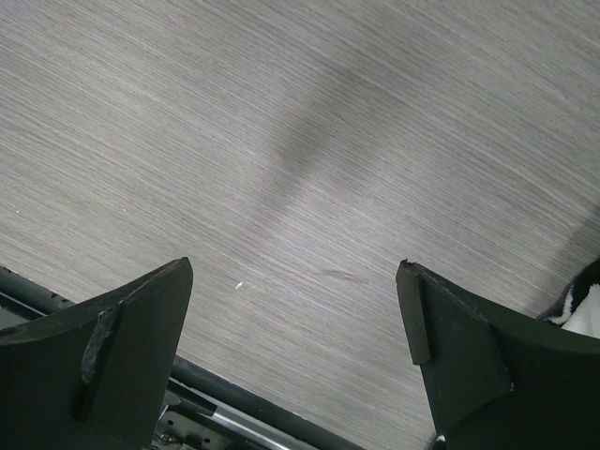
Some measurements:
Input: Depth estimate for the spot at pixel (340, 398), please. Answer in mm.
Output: I'd estimate 342 mm.
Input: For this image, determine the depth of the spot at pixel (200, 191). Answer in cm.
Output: It's about 28.5 cm away.
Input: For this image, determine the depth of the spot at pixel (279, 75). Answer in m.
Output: That's 0.254 m.
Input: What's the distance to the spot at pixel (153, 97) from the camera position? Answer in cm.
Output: 26.5 cm, roughly.
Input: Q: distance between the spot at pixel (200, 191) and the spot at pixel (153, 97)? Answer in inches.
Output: About 3.0 in.
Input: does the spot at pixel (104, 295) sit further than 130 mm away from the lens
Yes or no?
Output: No.
